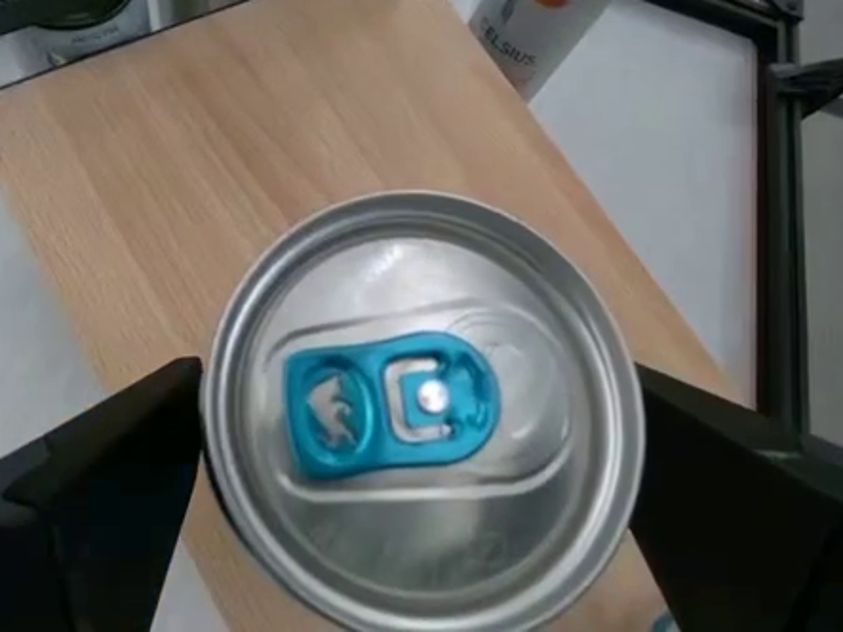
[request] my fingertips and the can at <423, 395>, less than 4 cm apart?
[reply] yep
